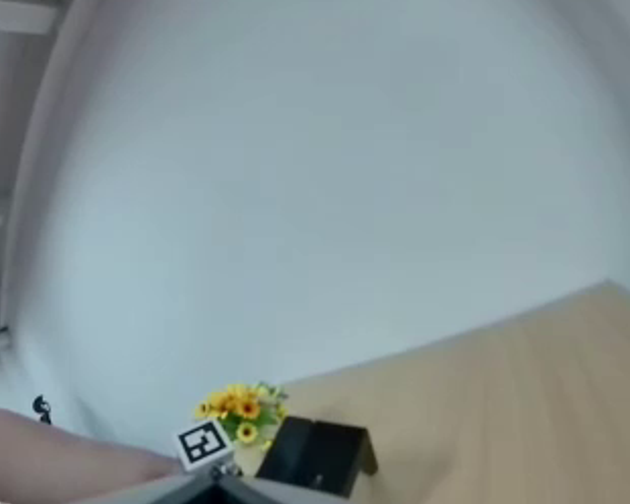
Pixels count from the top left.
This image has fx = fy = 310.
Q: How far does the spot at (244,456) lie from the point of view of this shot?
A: 40 centimeters
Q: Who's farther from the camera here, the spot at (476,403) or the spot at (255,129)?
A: the spot at (255,129)
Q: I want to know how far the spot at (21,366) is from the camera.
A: 262 centimeters
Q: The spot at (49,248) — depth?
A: 145 centimeters
